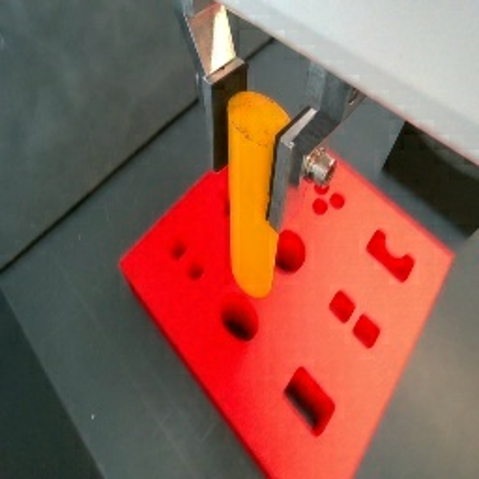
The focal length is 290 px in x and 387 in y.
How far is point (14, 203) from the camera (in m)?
0.315
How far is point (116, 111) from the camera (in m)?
0.365
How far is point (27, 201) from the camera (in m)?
0.321
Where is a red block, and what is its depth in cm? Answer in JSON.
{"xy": [305, 375], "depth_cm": 24.0}
